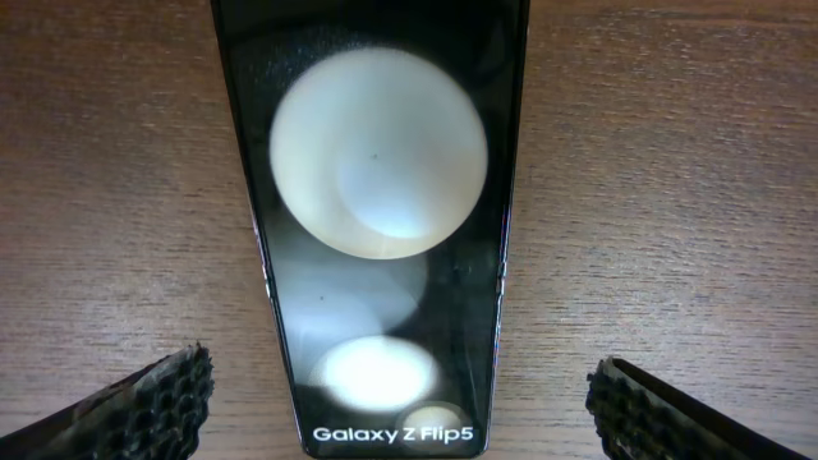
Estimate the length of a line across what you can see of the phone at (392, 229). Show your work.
Physical span ≈ 7.2 cm
Edges: (256, 229), (508, 229)
Apparent span = 508 − 256 = 252 px
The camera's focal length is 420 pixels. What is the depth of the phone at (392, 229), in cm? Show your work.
Depth = focal length × physical span ÷ apparent span = 420 × 7.2 ÷ 252 = 12.0 cm
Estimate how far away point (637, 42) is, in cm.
10.2
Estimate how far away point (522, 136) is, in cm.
11.3
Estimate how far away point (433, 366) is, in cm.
13.9
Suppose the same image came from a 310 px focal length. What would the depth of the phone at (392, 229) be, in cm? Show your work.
Depth = focal length × physical span ÷ apparent span = 310 × 7.2 ÷ 252 = 8.9 cm
